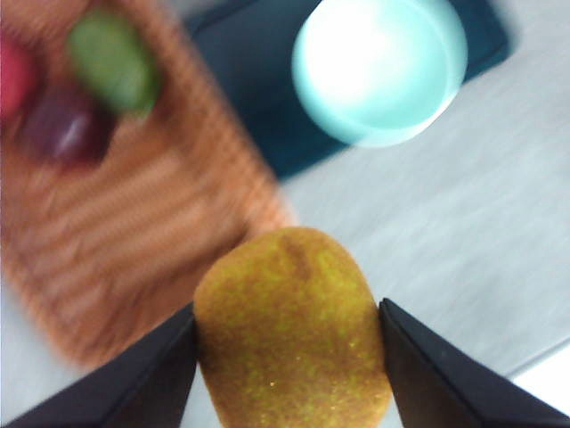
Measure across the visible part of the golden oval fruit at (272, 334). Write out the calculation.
Physical size ~ 4.9 cm
Edge pixels: (200, 343), (379, 322)
Size in the image = sqrt((379 - 200)**2 + (343 - 322)**2) = 180 px
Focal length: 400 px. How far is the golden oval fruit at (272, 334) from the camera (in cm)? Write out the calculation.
Distance from the camera = focal length * physical size / size in the image = 400 * 4.9 / 180 = 10.9 cm
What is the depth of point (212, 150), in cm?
30.0
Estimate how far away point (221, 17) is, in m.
0.352
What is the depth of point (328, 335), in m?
0.104
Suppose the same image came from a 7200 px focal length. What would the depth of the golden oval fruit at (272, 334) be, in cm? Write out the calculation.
Distance from the camera = focal length * physical size / size in the image = 7200 * 4.9 / 180 = 196.0 cm
